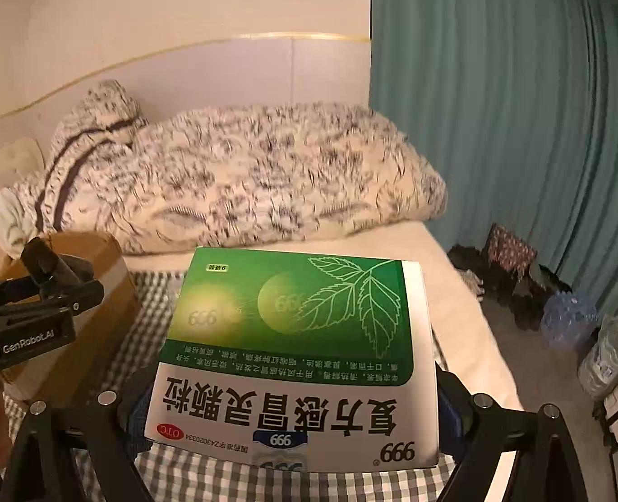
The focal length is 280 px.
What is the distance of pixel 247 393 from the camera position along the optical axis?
74 millimetres

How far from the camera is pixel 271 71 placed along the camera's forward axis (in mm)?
1009

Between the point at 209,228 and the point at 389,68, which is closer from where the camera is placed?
the point at 209,228

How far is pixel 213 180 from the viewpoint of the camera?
571 millimetres

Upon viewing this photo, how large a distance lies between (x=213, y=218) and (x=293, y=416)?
1.717 ft

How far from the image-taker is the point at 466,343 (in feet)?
1.181

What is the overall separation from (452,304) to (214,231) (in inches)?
18.67

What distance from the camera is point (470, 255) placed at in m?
1.535

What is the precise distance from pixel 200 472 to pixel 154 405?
24.6 centimetres

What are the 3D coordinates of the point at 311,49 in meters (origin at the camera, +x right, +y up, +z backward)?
(0.020, 0.849, -0.954)

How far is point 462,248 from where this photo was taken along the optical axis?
156.4 cm

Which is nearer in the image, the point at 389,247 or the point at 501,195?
the point at 389,247

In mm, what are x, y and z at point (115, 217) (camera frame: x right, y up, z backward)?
(-424, 80, -506)

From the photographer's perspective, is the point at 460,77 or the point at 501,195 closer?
the point at 460,77

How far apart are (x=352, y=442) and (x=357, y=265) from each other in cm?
6.3

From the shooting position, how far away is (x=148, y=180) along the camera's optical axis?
539mm

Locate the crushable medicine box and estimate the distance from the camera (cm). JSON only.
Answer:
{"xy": [296, 348], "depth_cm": 8.4}

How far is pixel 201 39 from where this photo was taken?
90.1 cm
